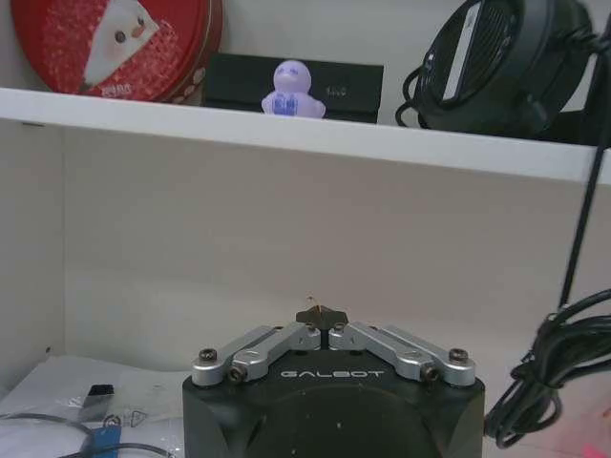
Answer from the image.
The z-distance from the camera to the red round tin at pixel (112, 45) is 38 cm.
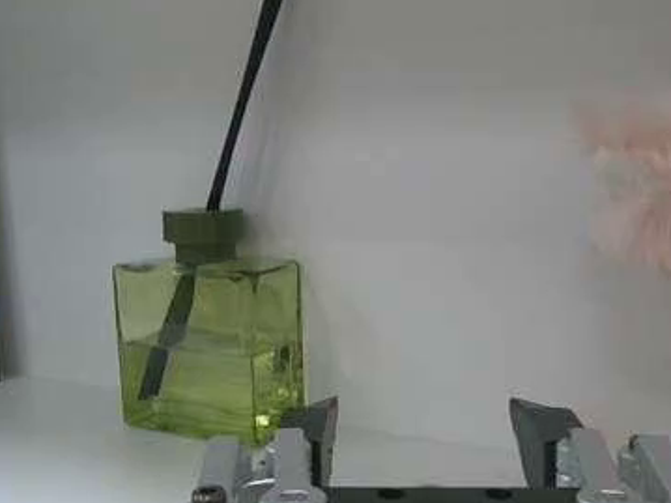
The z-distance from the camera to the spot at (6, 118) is 49 cm.
